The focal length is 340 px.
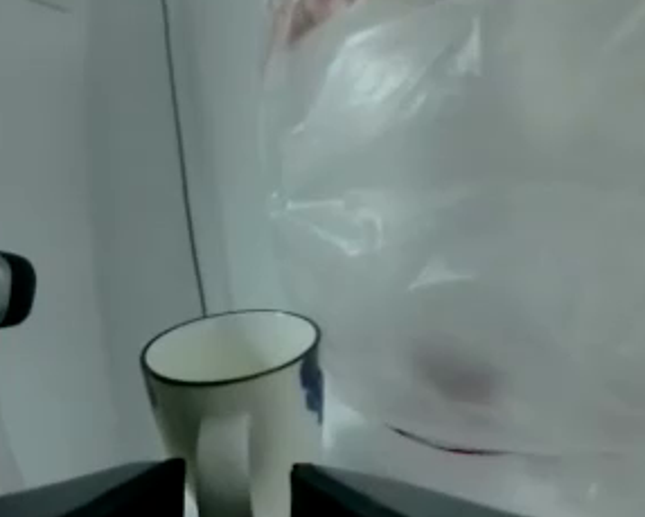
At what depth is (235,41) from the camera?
0.363 meters

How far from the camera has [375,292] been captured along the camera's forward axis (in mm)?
132

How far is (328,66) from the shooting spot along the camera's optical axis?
0.419ft

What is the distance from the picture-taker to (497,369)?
0.377 feet

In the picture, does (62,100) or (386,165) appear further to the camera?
(62,100)

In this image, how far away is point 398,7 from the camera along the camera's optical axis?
0.341 ft

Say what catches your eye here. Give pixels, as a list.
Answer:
- cup [237, 393]
- big water bottle [576, 168]

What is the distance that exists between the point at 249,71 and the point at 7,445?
26.25 inches

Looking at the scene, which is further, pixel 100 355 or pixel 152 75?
pixel 100 355

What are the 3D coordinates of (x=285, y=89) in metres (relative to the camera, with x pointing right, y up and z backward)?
(-0.015, 0.081, -0.156)

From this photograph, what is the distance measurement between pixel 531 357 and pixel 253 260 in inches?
12.45

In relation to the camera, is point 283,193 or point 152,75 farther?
point 152,75

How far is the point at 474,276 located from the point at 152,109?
479mm

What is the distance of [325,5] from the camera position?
0.122m

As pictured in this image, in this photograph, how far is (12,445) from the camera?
0.356 meters

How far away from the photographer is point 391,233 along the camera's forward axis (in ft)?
0.398

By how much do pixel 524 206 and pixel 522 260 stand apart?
1.6 cm

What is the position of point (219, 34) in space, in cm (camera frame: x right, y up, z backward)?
(-11.2, 27.7, -37.0)
